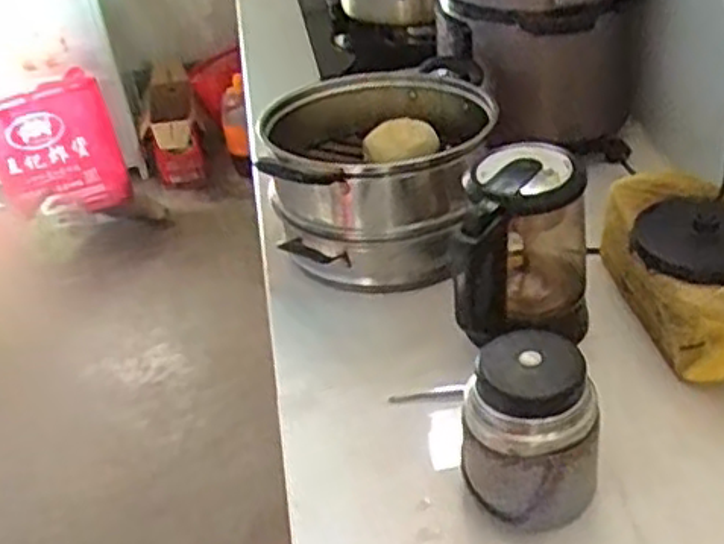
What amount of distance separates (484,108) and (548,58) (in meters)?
0.154

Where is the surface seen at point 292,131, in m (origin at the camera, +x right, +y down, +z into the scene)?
(-0.090, -0.184, 1.153)

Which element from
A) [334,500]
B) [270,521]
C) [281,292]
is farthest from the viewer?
[270,521]

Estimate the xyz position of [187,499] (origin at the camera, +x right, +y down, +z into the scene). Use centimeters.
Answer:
(-32.4, 42.4, 165.0)

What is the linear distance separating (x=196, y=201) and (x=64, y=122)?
470 millimetres

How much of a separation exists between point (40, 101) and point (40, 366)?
0.560m

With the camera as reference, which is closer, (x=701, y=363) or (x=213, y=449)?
(x=701, y=363)

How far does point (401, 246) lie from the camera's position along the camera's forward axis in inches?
38.52

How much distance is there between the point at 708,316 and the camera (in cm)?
80.1

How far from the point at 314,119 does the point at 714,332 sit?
57.7 cm

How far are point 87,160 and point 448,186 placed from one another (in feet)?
3.786

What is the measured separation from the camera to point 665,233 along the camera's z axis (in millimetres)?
862

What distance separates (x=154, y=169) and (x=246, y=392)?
0.647 meters

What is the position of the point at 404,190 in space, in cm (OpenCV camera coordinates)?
(5.1, -9.6, 103.4)

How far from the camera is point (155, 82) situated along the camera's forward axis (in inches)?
88.96

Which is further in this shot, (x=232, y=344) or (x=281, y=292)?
(x=232, y=344)

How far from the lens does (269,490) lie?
62.52 inches

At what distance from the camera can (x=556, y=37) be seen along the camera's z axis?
1122mm

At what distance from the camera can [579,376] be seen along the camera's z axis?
0.688m

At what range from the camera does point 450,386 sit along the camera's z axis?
0.854 m

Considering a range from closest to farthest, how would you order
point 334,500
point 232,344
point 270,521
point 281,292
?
1. point 334,500
2. point 281,292
3. point 270,521
4. point 232,344

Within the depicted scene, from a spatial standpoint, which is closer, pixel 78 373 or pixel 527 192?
pixel 527 192

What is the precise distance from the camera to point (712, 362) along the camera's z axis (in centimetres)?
80.9
